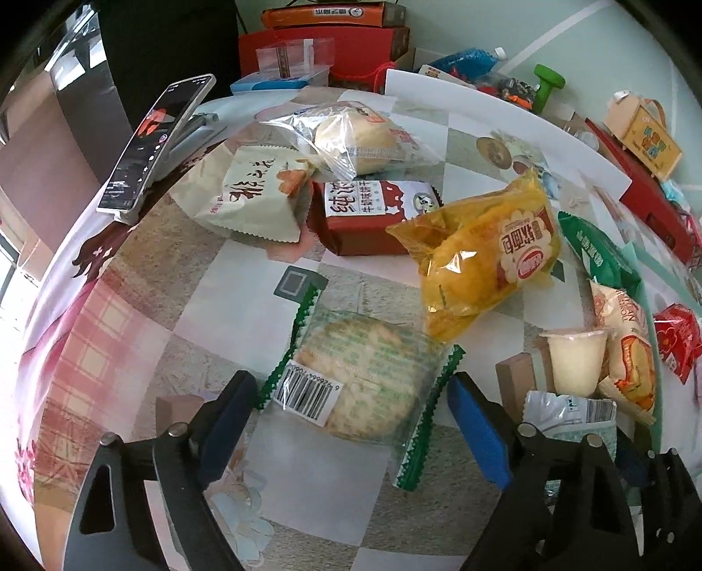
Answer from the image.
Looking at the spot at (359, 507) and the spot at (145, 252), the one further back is the spot at (145, 252).
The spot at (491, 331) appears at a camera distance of 13.2 centimeters.
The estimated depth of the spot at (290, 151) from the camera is 17.6 centimeters.
